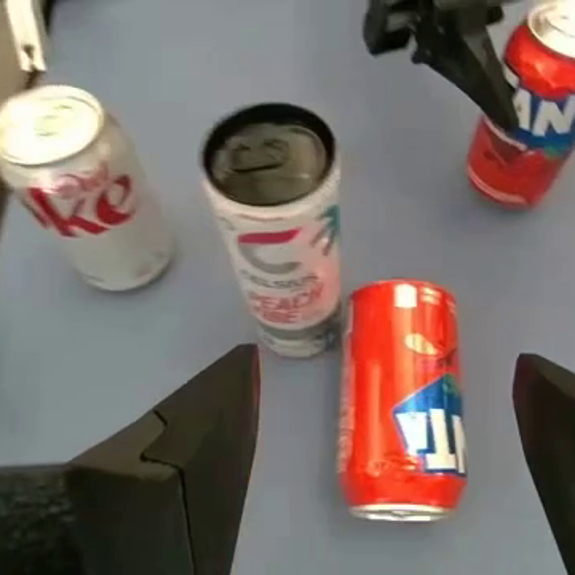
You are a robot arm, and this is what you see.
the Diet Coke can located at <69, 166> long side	128 millimeters
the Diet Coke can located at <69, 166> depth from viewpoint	252 millimeters
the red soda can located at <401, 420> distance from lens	245 millimeters
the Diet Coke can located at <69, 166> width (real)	62 millimeters
